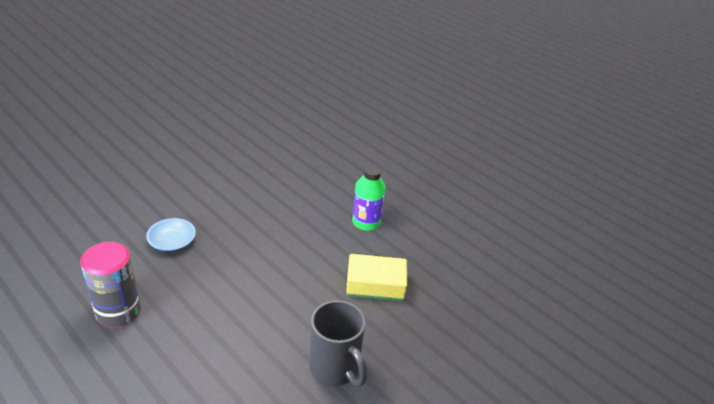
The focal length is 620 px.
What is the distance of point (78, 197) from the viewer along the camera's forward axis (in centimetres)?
116.4

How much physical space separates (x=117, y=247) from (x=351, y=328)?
0.36 metres

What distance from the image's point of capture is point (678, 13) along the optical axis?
7.154ft

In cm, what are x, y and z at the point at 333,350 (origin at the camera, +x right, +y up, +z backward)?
(-3.3, -20.1, -83.7)

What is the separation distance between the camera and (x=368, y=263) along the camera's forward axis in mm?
1032

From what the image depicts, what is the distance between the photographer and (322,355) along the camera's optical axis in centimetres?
85.1

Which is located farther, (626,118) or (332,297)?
(626,118)

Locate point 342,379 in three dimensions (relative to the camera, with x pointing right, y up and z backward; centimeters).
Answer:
(-2.1, -25.3, -88.1)

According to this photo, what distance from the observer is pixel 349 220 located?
1173mm

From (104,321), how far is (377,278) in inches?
16.64

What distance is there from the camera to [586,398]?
906mm

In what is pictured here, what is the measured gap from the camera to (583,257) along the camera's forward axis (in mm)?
1144

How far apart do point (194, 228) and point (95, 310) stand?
23.2cm

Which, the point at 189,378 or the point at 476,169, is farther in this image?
the point at 476,169

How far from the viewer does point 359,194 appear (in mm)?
1113

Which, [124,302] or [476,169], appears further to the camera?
[476,169]

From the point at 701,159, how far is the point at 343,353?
1.06 metres
